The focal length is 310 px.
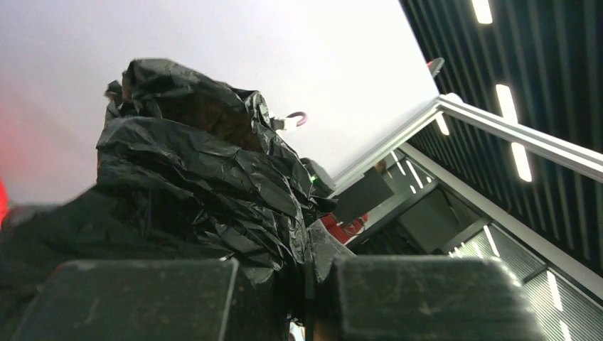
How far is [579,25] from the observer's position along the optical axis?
1.488 m

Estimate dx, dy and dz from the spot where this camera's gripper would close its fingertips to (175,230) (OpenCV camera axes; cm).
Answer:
(-3.8, 0.1, -5.0)

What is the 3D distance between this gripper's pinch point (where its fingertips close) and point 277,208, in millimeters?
32

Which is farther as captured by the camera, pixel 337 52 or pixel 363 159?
pixel 363 159

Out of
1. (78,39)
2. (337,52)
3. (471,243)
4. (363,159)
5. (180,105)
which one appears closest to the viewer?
(180,105)

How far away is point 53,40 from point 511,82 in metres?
2.453

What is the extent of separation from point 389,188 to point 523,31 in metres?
1.537

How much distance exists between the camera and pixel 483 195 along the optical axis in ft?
11.385

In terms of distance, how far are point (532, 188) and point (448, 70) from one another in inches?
49.10

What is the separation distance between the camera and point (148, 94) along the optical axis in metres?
0.129

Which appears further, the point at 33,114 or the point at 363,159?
the point at 363,159

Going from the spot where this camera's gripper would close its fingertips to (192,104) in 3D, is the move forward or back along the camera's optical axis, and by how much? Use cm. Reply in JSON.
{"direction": "back", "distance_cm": 1.8}

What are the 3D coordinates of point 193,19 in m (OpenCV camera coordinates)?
(-0.214, -0.304, 0.605)

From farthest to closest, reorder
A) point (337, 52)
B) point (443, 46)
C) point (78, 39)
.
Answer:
point (443, 46) > point (337, 52) > point (78, 39)

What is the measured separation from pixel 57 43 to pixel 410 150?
14.037ft

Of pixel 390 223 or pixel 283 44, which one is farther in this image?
pixel 390 223

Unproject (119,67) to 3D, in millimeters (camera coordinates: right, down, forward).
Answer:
(-366, -211, 614)

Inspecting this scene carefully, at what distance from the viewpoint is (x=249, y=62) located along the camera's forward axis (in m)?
0.667

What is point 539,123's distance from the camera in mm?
2092

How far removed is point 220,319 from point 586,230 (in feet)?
10.672

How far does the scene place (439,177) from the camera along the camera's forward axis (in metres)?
3.885

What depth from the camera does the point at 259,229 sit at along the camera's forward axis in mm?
104

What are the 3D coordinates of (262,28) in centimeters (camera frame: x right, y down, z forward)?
(-8.1, -30.3, 64.1)

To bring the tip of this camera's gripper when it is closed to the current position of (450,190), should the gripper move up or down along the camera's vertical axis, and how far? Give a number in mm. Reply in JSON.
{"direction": "down", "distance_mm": 209}

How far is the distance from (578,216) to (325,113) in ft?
8.659

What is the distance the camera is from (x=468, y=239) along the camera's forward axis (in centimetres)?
341.4

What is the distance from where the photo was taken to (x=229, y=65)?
0.660 metres
